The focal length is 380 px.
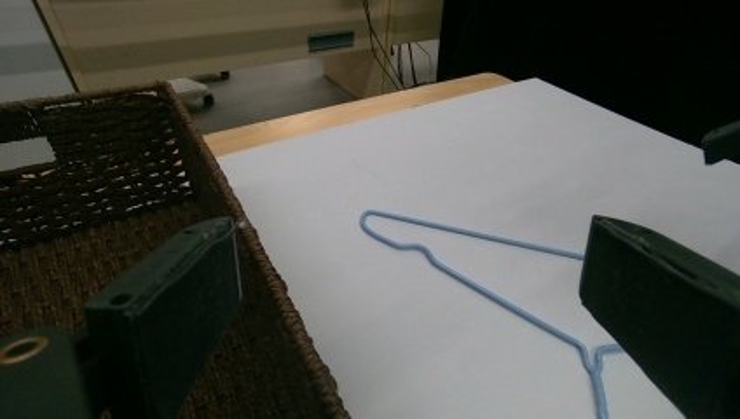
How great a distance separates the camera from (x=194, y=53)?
1304mm

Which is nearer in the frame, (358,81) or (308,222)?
(308,222)

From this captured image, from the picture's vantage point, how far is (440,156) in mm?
470

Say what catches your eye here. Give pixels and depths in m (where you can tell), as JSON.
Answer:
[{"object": "hanger", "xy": [507, 302]}, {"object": "dark brown wicker basket", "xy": [262, 288], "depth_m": 0.167}]

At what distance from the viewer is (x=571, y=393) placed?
25.1 cm

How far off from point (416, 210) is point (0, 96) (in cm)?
130.1

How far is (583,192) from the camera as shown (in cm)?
42.6

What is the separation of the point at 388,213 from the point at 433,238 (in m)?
0.052

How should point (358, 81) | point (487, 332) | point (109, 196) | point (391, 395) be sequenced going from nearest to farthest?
point (391, 395) < point (487, 332) < point (109, 196) < point (358, 81)

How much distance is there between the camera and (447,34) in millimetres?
1539

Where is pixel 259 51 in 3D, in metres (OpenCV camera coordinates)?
(-0.419, -0.596, 1.420)

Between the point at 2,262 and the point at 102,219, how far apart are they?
7.3 cm

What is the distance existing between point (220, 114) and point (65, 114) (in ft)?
5.138

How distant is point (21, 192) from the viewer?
11.73 inches

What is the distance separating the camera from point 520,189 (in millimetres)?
425

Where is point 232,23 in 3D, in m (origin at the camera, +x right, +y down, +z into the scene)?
(-0.481, -0.650, 1.316)

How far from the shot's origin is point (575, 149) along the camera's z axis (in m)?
0.499

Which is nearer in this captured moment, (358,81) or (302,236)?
(302,236)
